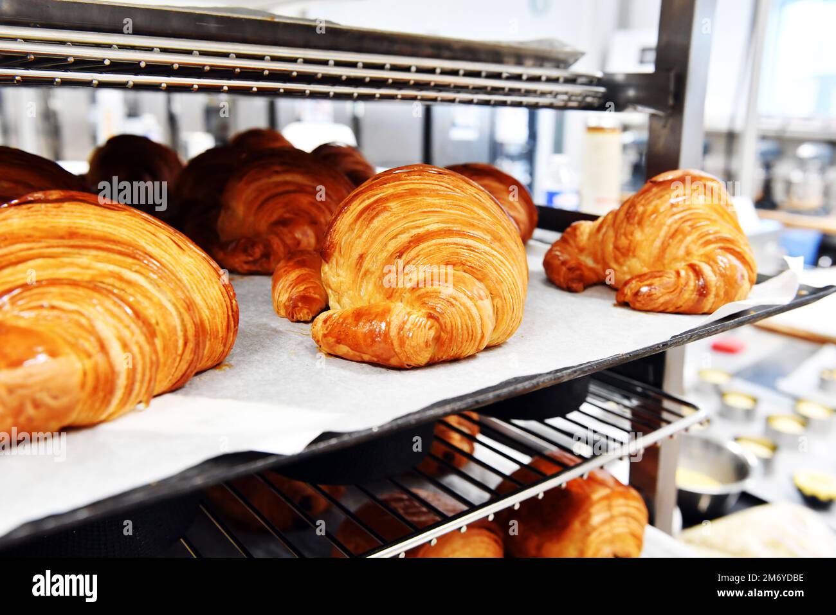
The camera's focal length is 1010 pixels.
<question>What distance separates the wire rack located at 467,486 from the camera, in millimetres?</question>
<answer>724mm</answer>
<question>Tell me if the croissant located at 661,248 is nearer to the camera than 400mm. Answer yes or no.</question>
<answer>no</answer>
<question>Give me the range from the camera to the spot at 581,285. Measure in millimetres.</question>
<answer>659mm</answer>
<question>Range to the spot at 198,331, in millimetres?</question>
<answer>498mm</answer>
<question>How far is the spot at 103,394 from where the picture was taken, in millimetres?</question>
<answer>459mm</answer>
<question>Check whether the distance from the camera to the spot at 107,347 exceeds 1000mm. Answer yes or no.</question>
<answer>no</answer>
